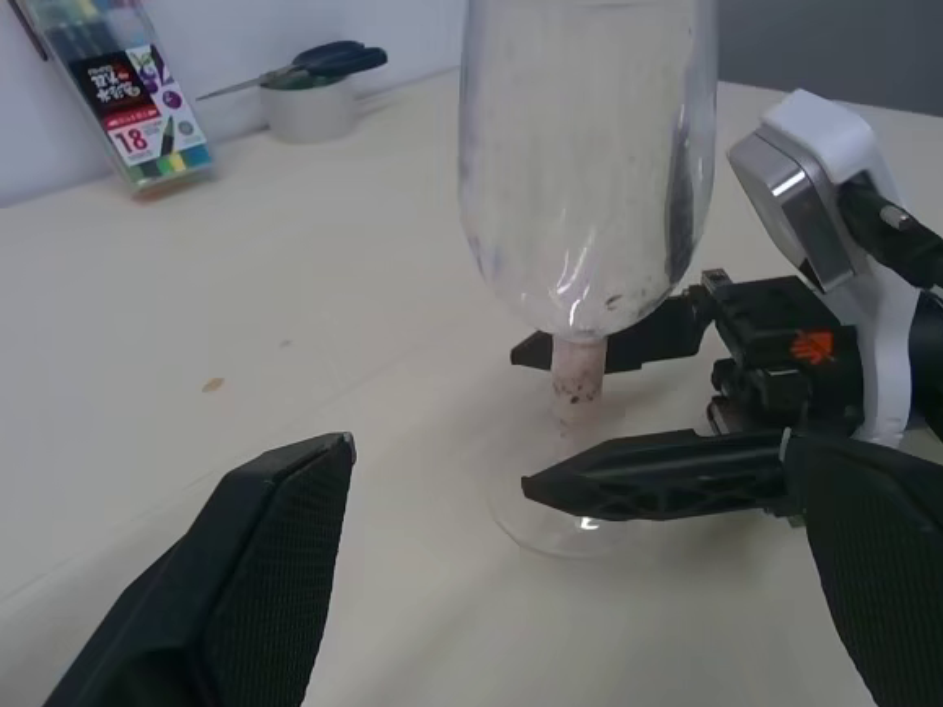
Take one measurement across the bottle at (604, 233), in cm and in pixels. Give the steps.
Real span ≈ 6.0 cm
Edges: (466, 233), (701, 233)
Span in the image = 701 − 466 = 235 px
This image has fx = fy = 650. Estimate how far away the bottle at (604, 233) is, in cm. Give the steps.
Distance = focal length × real span ÷ span in the image = 650 × 6.0 ÷ 235 = 16.6 cm
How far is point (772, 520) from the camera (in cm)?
23.8
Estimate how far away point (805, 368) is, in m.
0.183
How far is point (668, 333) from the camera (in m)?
0.250
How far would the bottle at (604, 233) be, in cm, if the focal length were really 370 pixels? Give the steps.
Distance = focal length × real span ÷ span in the image = 370 × 6.0 ÷ 235 = 9.4 cm
